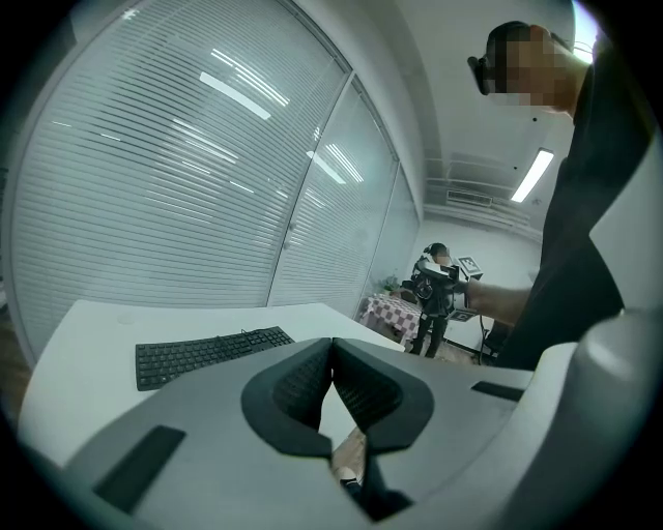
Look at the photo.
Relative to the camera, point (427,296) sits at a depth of 34.6 centimetres.
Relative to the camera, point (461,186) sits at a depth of 278.1 centimetres.
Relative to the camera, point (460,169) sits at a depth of 240.2 centimetres.
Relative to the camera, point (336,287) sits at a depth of 136.0 centimetres.
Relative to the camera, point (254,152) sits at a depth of 55.5 centimetres.
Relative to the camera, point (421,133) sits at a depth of 210.0 centimetres.
